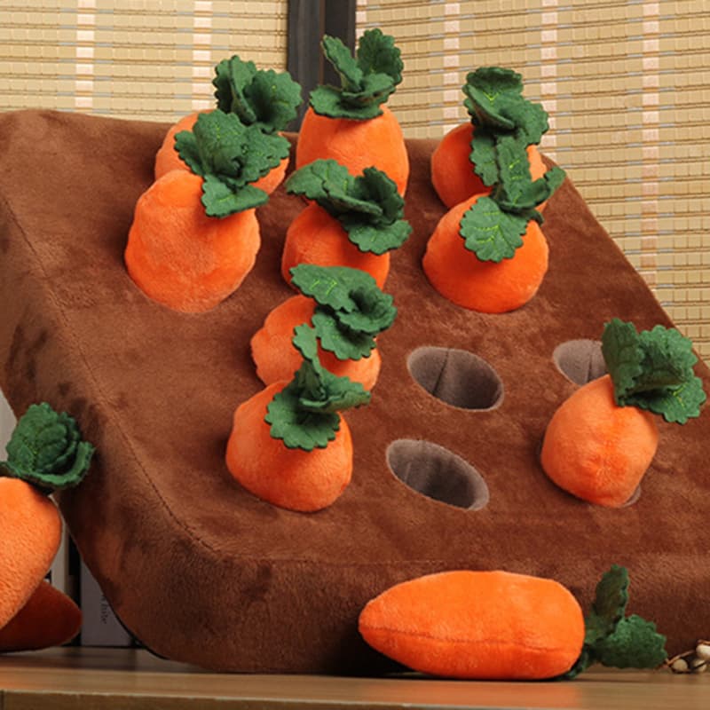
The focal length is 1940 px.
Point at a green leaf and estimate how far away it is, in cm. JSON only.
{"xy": [653, 370], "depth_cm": 99.8}
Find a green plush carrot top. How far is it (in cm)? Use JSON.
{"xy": [356, 203], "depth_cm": 105.8}
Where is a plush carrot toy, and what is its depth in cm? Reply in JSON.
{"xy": [508, 627], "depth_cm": 91.2}
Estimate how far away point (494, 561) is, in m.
0.982
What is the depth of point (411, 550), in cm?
96.9
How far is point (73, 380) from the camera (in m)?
1.011
